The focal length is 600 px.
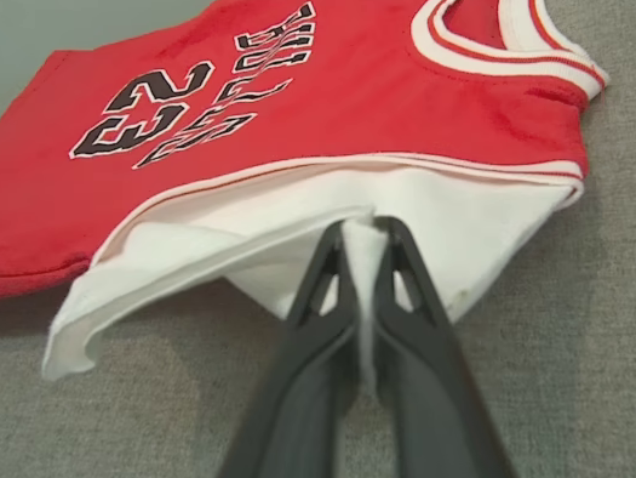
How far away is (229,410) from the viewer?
203 mm

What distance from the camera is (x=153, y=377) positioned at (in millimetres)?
226

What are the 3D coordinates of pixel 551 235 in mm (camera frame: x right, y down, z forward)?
(75, -1, 187)

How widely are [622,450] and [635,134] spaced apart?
106 mm

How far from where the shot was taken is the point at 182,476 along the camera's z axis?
0.197 meters

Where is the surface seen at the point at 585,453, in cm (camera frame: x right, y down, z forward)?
(6.8, 5.4, 15.1)

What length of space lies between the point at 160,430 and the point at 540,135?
16.2cm

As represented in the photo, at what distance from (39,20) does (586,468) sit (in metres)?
0.837

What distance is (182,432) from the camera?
207 millimetres

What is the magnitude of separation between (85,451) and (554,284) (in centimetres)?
17.0

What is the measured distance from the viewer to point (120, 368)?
236mm

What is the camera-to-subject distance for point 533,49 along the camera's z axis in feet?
0.725

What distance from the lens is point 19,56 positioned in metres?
0.833

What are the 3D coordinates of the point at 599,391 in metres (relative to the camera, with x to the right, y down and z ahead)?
(0.074, 0.040, 0.157)

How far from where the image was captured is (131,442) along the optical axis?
214mm

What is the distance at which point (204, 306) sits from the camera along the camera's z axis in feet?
0.773
